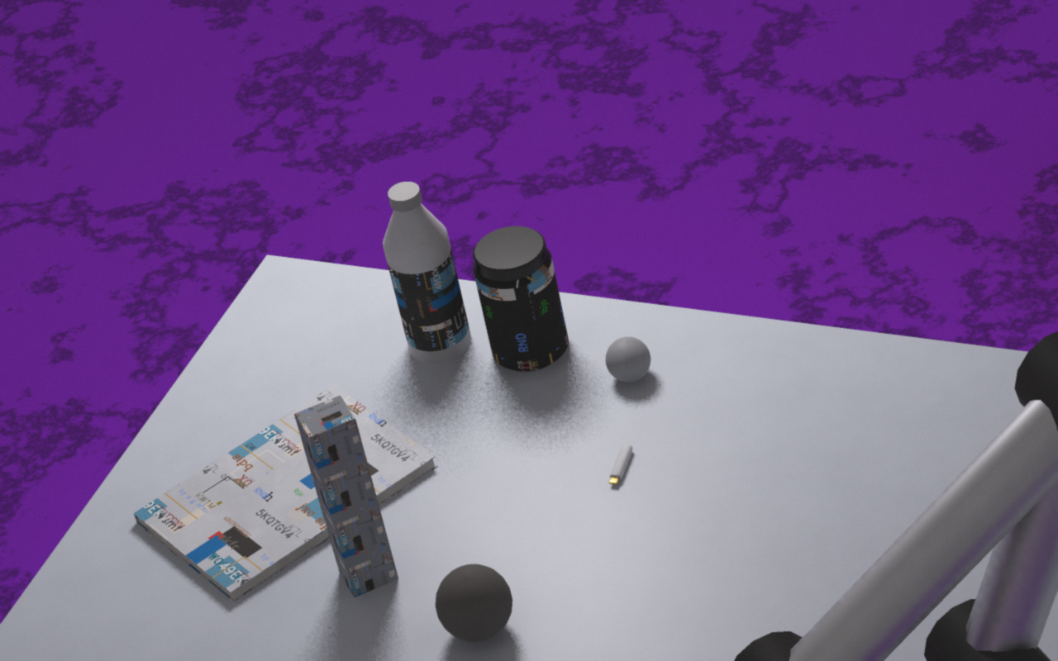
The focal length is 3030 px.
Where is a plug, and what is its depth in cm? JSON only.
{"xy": [621, 463], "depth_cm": 275.6}
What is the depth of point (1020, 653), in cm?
221.5
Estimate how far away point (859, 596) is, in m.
2.164
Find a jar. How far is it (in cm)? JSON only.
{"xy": [520, 298], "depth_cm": 283.3}
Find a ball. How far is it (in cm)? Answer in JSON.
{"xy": [627, 359], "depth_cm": 282.8}
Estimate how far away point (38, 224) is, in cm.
487.8
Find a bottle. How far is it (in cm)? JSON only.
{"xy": [424, 279], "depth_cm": 286.5}
